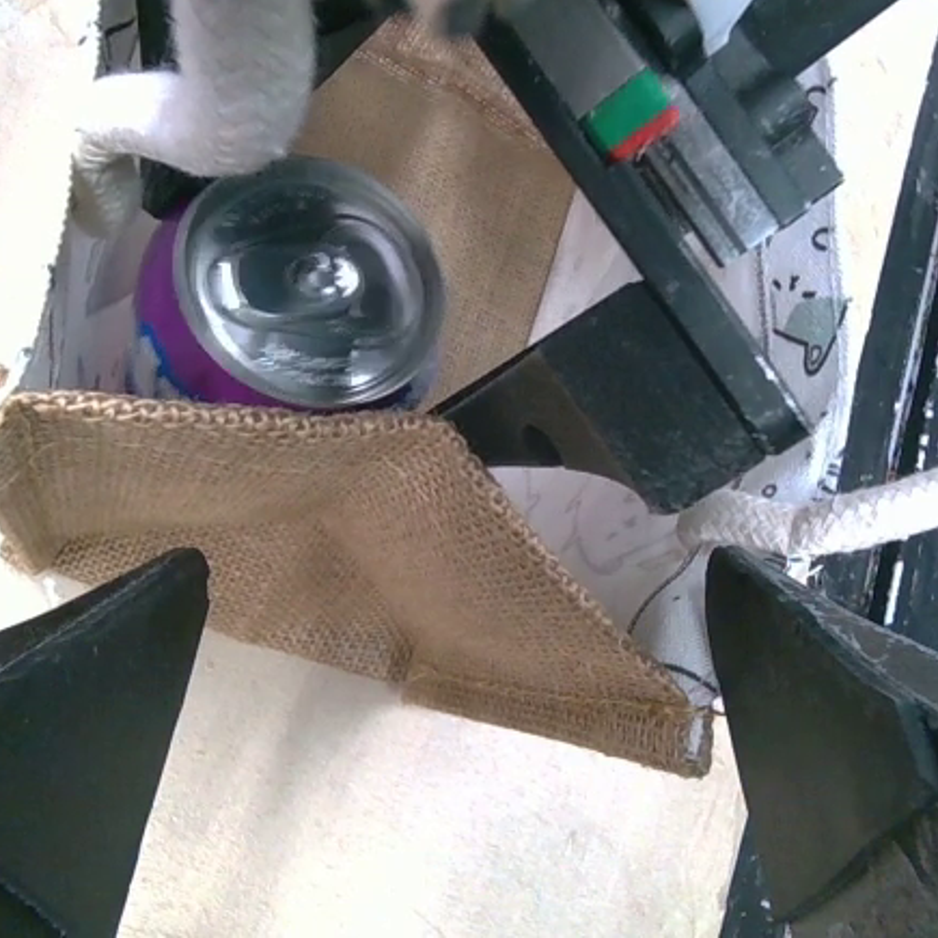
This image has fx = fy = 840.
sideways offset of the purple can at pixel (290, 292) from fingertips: Left 3 cm.
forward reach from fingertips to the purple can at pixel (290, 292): 5 cm.
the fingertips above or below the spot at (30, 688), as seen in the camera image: Above.
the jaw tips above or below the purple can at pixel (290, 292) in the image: Below.
